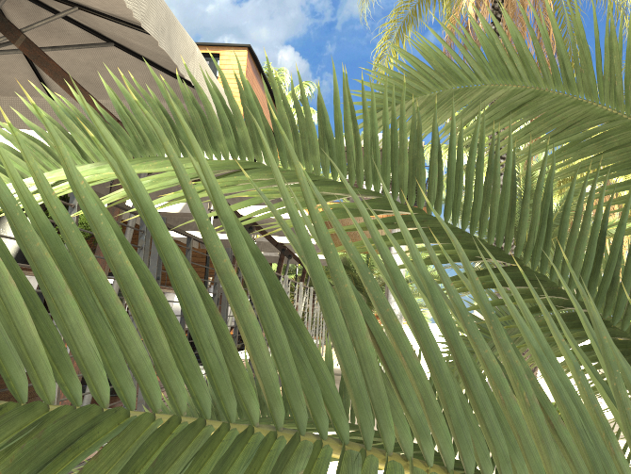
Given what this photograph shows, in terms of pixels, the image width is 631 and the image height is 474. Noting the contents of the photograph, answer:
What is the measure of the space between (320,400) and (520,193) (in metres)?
17.9

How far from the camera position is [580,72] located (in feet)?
7.51

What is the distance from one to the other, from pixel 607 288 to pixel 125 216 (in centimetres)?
994

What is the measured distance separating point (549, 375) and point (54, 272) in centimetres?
45

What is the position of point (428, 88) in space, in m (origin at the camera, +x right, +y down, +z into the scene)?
(0.39, -0.51, 2.82)

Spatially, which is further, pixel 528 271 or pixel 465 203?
pixel 465 203

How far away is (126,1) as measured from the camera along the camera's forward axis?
9.67 feet

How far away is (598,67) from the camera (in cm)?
225

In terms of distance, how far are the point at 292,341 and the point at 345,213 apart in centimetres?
78

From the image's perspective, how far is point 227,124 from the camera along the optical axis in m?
1.73

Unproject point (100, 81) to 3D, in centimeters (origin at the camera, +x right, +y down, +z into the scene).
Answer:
(-133, -96, 508)

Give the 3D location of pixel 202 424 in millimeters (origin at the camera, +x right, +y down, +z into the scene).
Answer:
(-78, 127, 580)

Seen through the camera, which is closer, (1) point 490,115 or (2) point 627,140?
(2) point 627,140

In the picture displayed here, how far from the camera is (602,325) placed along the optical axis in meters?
0.89

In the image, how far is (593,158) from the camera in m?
2.09

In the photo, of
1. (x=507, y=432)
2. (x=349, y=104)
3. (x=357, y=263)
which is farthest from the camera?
(x=349, y=104)

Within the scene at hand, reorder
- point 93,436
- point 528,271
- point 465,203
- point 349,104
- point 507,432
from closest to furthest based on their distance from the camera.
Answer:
point 93,436
point 507,432
point 528,271
point 465,203
point 349,104

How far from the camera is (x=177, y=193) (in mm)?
1509

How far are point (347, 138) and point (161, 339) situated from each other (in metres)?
1.09

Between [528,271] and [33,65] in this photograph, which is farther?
[33,65]

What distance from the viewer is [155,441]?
541mm

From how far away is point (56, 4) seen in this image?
4.29 m

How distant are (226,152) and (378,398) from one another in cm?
111
